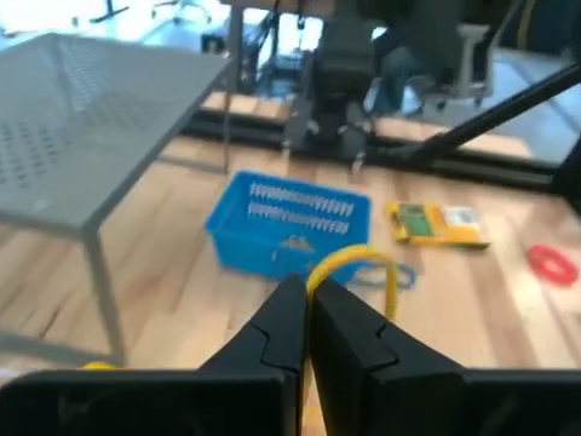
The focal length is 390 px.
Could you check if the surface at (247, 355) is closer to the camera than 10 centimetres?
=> Yes.
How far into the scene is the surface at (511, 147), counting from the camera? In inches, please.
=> Around 27.3 inches.
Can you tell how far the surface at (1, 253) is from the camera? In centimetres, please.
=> Around 38.2 centimetres.
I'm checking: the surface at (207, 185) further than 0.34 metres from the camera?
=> Yes.
